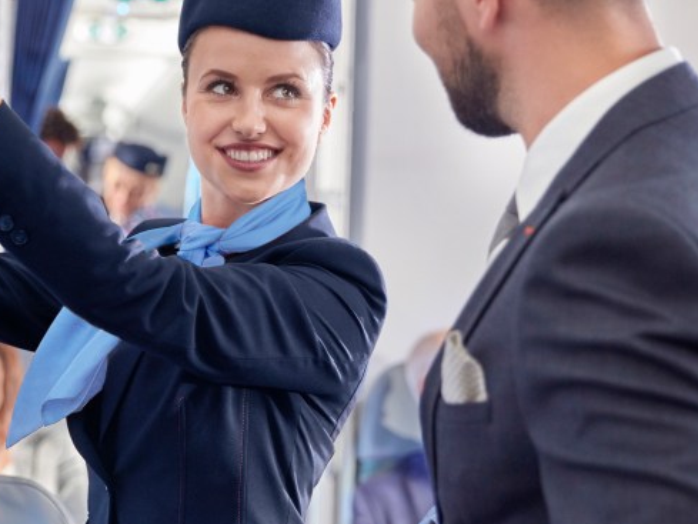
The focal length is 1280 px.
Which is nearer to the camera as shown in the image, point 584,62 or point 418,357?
point 584,62

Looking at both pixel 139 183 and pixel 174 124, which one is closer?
pixel 139 183

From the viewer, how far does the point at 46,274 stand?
1249 millimetres

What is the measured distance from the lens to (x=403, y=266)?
5.42 m

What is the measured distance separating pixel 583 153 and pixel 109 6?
10688 millimetres

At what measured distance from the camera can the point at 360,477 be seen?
4.75m

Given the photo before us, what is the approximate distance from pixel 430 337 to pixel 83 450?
3223 millimetres

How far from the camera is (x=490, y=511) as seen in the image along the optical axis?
3.49 feet

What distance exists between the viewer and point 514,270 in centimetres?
105

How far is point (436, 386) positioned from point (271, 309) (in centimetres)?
38

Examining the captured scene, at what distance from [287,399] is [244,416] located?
0.06 m

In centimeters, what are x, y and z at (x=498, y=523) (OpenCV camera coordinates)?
(12, 21, 106)

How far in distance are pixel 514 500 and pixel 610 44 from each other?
1.26 feet

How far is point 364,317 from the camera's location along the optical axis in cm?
157

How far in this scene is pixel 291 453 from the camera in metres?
1.57

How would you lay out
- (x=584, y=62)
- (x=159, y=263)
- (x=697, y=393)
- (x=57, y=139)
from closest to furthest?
(x=697, y=393), (x=584, y=62), (x=159, y=263), (x=57, y=139)

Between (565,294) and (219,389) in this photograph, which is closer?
(565,294)

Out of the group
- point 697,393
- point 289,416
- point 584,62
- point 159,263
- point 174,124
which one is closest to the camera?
point 697,393

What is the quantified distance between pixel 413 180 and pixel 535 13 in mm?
4355

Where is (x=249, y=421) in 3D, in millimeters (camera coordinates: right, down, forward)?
(-121, 192, 1545)

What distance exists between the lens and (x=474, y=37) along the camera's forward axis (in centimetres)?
111

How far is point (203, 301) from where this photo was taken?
1.38 meters

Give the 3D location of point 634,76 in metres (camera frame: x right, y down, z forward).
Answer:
(0.23, -0.15, 1.07)
